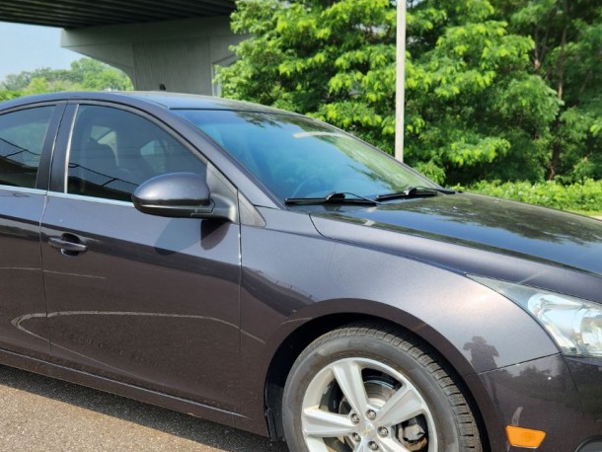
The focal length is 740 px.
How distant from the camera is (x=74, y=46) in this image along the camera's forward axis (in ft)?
139

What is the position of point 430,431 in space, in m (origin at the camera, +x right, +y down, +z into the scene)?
(0.44, 0.70, 2.48)

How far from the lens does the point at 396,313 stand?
97.6 inches

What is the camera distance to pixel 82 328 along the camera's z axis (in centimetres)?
331

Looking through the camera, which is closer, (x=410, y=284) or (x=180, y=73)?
(x=410, y=284)

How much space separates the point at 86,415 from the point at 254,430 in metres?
1.21

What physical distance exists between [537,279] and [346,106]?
13.1 meters

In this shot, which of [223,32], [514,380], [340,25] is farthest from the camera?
[223,32]

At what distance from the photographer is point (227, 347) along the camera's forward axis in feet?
9.45

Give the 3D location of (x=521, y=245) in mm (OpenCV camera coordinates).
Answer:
(800, 72, 2689)

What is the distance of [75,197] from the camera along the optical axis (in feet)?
11.2

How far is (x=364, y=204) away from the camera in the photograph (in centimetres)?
311

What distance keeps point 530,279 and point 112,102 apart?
2119mm

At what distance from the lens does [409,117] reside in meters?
15.3

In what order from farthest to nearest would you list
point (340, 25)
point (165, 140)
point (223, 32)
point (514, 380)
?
point (223, 32) → point (340, 25) → point (165, 140) → point (514, 380)

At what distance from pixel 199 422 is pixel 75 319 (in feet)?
2.70

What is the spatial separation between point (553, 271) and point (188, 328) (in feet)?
4.64

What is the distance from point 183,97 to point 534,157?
47.6 feet

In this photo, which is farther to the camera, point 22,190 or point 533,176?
point 533,176

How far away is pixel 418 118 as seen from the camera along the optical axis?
1513 centimetres

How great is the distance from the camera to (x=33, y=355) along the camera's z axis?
11.7ft

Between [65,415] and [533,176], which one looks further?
[533,176]

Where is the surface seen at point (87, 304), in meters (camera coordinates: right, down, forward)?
(-0.96, 0.35, 3.27)
